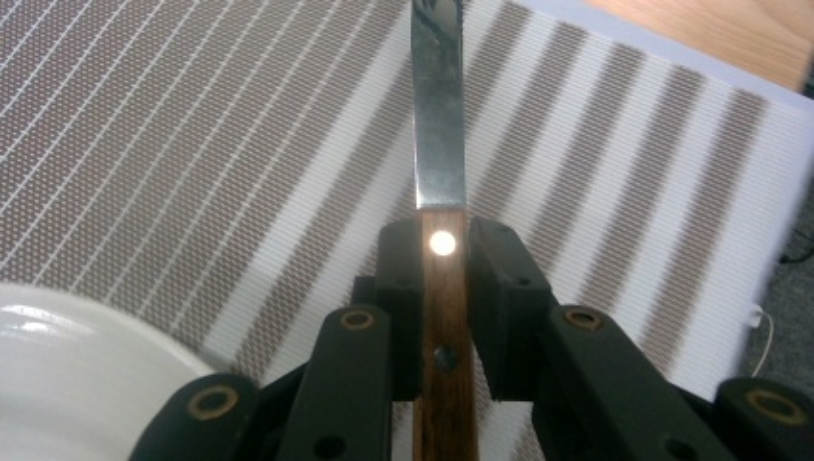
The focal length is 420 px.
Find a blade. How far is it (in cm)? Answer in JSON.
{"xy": [436, 148], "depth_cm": 9.5}
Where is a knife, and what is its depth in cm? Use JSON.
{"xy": [444, 427], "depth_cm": 8.4}
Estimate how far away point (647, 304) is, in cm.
13.5
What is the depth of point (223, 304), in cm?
13.7
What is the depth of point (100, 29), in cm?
16.4
